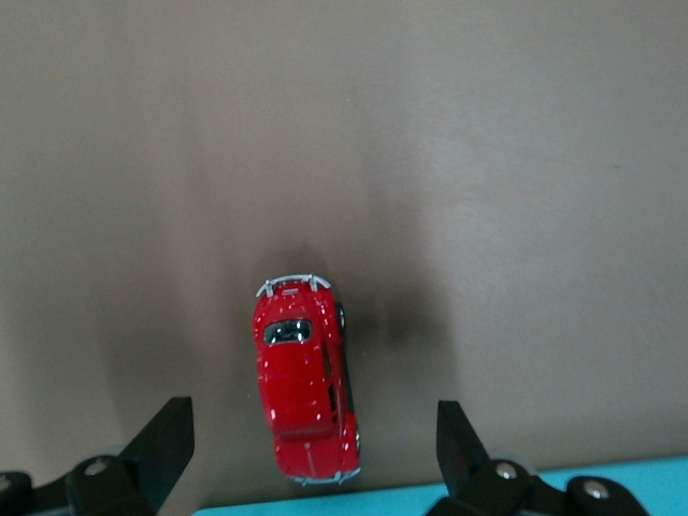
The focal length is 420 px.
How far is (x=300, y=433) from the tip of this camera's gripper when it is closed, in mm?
48

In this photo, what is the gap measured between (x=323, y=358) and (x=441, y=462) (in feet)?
0.25

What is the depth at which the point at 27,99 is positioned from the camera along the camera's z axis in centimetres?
23.4

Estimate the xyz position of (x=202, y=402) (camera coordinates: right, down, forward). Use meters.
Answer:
(-0.085, 0.084, 0.244)

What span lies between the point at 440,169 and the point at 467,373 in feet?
0.36

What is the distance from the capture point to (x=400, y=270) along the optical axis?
0.22 meters

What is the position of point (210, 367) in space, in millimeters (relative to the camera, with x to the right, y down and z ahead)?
(-79, 62, 241)

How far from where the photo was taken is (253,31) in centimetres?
21.5

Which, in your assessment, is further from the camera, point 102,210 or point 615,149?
point 102,210

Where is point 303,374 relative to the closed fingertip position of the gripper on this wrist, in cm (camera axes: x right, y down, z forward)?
(-0.9, -0.6, 3.2)

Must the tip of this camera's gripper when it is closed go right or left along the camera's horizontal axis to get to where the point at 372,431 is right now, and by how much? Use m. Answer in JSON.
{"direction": "right", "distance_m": 0.025}

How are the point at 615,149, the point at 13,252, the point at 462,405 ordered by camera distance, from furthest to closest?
the point at 13,252 > the point at 462,405 > the point at 615,149

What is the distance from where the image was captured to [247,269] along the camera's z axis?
0.23 metres

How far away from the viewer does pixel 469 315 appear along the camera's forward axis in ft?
0.72

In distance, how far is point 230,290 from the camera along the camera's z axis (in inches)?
9.21

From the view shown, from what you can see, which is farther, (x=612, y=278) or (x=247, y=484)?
(x=247, y=484)

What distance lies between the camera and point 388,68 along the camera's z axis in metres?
0.21

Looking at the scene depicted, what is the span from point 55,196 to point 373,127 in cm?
18.7

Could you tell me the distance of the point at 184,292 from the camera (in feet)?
0.78

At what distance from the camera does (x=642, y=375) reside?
0.21 meters

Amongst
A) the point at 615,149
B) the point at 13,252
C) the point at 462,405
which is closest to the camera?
the point at 615,149

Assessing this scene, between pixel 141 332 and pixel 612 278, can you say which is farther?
pixel 141 332

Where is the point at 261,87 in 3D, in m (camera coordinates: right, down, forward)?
(-0.045, -0.090, 0.218)

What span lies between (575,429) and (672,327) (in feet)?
0.23

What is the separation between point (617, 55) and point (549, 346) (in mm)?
146

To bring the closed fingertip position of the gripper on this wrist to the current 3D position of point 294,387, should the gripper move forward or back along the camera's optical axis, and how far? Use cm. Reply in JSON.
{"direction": "forward", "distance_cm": 3.2}

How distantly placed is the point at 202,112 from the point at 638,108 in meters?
0.22
